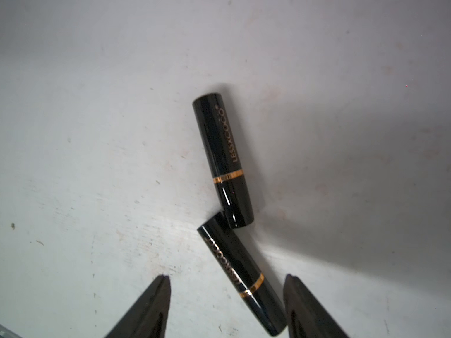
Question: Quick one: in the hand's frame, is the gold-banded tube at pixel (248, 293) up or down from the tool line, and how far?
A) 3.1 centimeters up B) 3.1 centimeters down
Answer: B

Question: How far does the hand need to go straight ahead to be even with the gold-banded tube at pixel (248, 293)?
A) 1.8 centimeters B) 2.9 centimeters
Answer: A

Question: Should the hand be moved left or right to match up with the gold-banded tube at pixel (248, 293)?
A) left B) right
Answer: B

